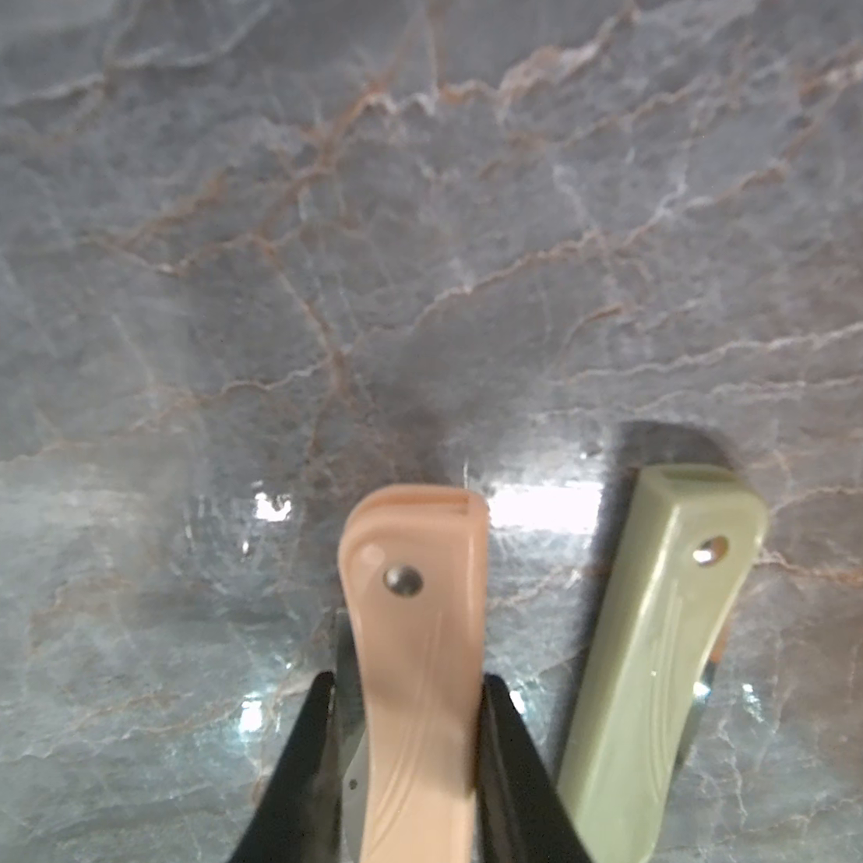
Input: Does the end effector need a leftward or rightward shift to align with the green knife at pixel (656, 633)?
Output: right
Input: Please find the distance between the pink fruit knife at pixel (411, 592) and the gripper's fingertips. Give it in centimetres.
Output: around 3.3 centimetres
